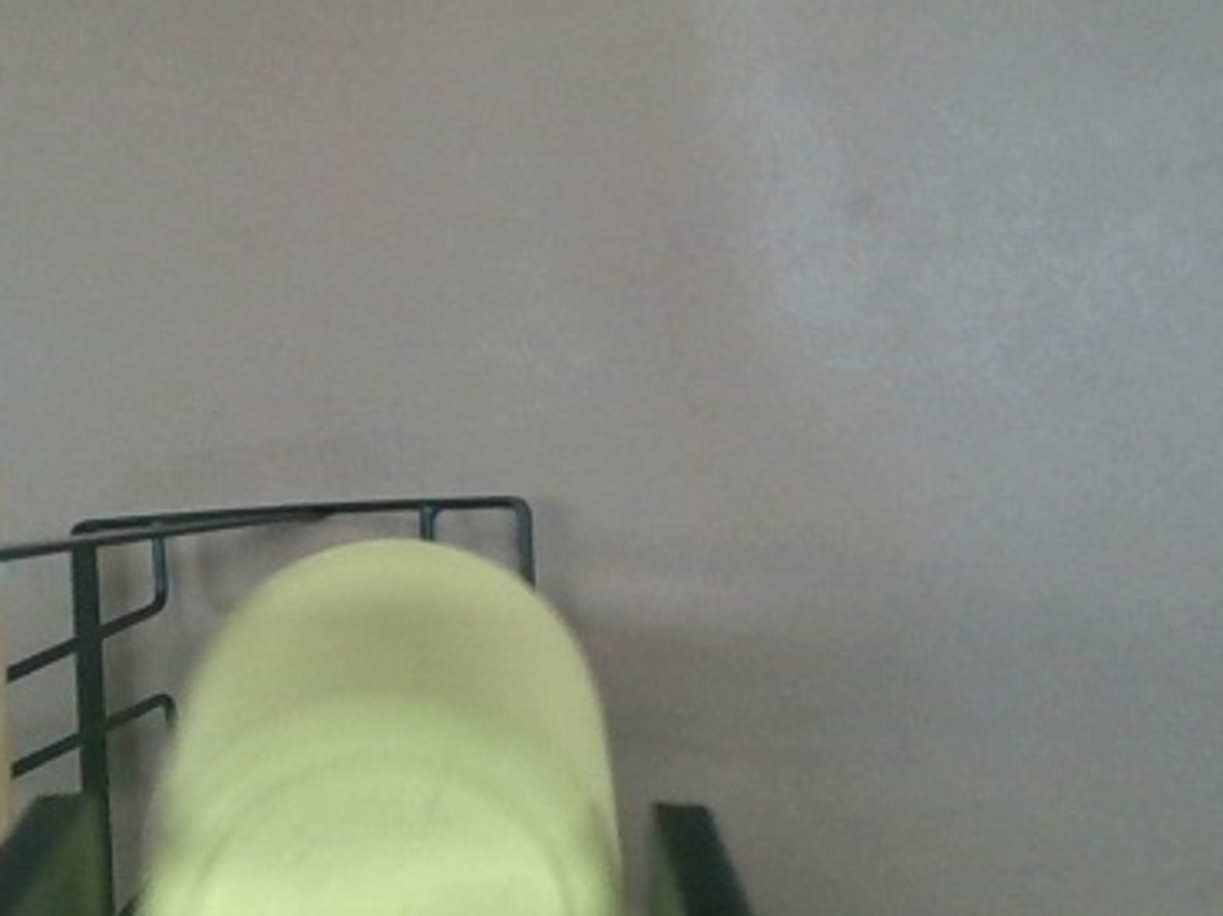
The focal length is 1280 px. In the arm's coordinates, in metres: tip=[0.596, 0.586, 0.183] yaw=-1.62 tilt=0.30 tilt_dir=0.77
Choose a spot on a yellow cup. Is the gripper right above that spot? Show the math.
Yellow cup: pixel (378, 907)
Where the gripper would land: (380, 857)
Error right in the picture ≈ 0.007 m
Error up in the picture ≈ 0.002 m
Picture right, in the arm's axes = (cos(yaw), sin(yaw)) = (cos(-1.62), sin(-1.62)) = (-0.049, -0.999)
Picture up, in the arm's axes = (-sin(yaw), cos(yaw)) = (0.999, -0.049)
Move = error right * picture right + error up * picture up = 0.007 * (-0.049, -0.999) + 0.002 * (0.999, -0.049) = (0.002, -0.007) m
New position = tip + move = (0.596, 0.586) + (0.002, -0.007) = (0.598, 0.579) m
Length of the move = sqrt(0.002^2 + (-0.007)^2) = 0.007 m
Lined up (within 0.02 m)? 0.007 < 0.02, so yes
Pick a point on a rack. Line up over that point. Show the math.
Rack: pixel (143, 534)
Where the gripper would land: (380, 857)
Error right in the picture ≈ -0.117 m
Error up in the picture ≈ 0.038 m
Picture right, in the arm's axes = (cos(yaw), sin(yaw)) = (cos(-1.62), sin(-1.62)) = (-0.049, -0.999)
Picture up, in the arm's axes = (-sin(yaw), cos(yaw)) = (0.999, -0.049)
Move = error right * picture right + error up * picture up = -0.117 * (-0.049, -0.999) + 0.038 * (0.999, -0.049) = (0.044, 0.115) m
New position = tip + move = (0.596, 0.586) + (0.044, 0.115) = (0.640, 0.701) m
Length of the move = sqrt(0.044^2 + 0.115^2) = 0.123 m
Lined up before moving (within 0.02 m)? 0.123 >= 0.02, so no
